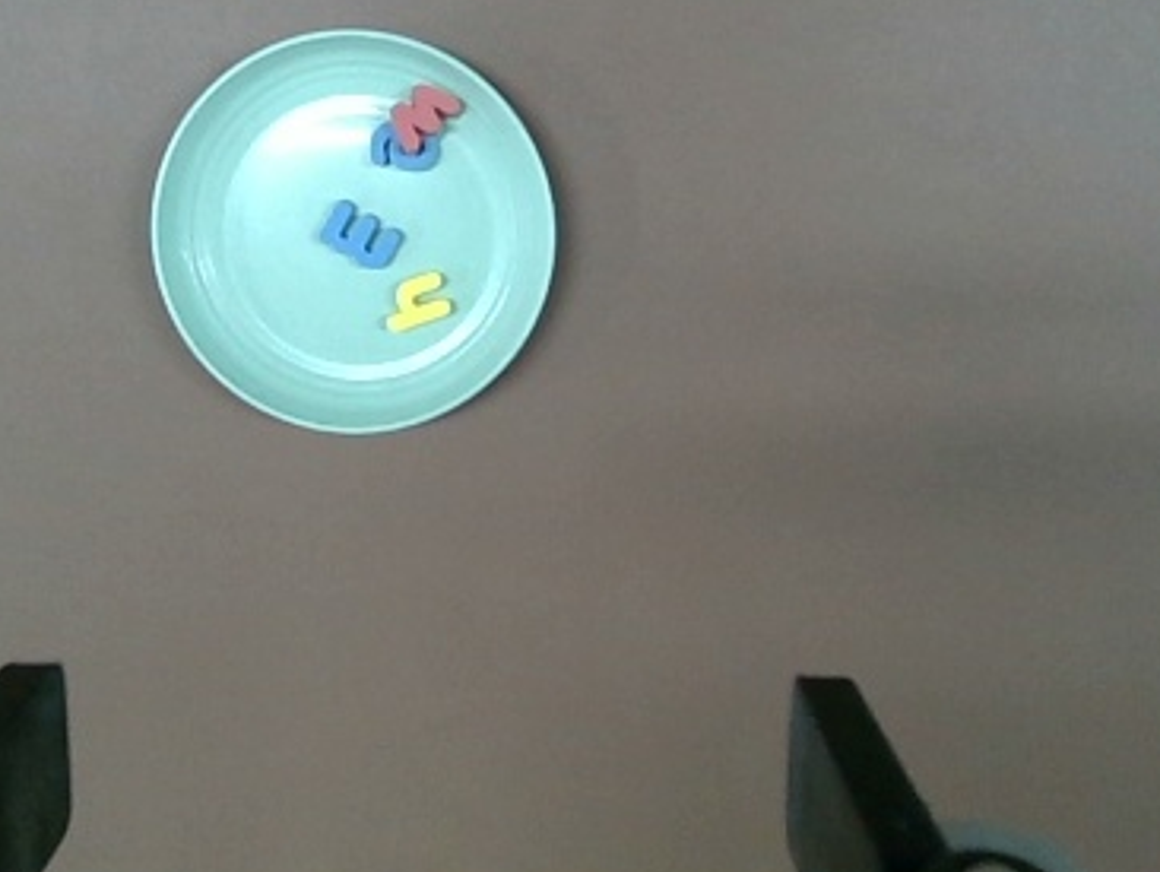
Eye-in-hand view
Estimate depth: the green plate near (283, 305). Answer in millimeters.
roughly 630 mm
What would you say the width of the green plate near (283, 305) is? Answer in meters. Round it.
roughly 0.20 m
